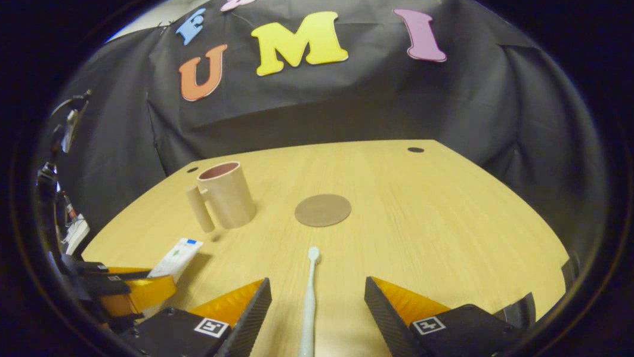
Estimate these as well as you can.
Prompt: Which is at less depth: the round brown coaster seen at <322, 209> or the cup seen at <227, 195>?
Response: The cup

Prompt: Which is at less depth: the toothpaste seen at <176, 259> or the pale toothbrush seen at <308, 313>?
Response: The pale toothbrush

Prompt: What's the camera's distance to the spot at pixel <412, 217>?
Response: 24.0cm

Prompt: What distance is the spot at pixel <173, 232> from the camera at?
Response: 26.7cm

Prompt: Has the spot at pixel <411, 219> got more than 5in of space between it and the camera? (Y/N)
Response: Y

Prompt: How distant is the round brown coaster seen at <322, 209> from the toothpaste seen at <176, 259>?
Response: 22.3cm

